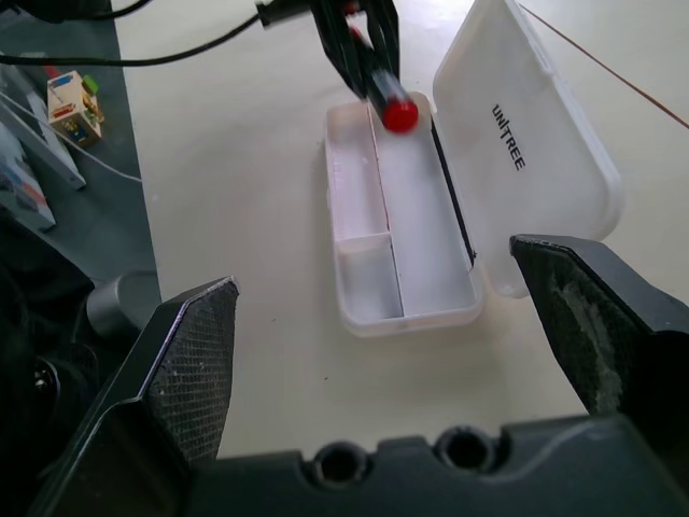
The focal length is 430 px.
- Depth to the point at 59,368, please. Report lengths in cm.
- It's about 32 centimetres away.
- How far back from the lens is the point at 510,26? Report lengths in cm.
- That's 24 centimetres.
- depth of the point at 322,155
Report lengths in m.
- Approximately 0.34 metres.
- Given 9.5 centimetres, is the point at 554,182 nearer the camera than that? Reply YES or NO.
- NO
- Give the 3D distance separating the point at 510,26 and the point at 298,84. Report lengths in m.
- Close to 0.20 metres.
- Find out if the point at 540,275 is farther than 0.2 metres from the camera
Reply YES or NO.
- NO
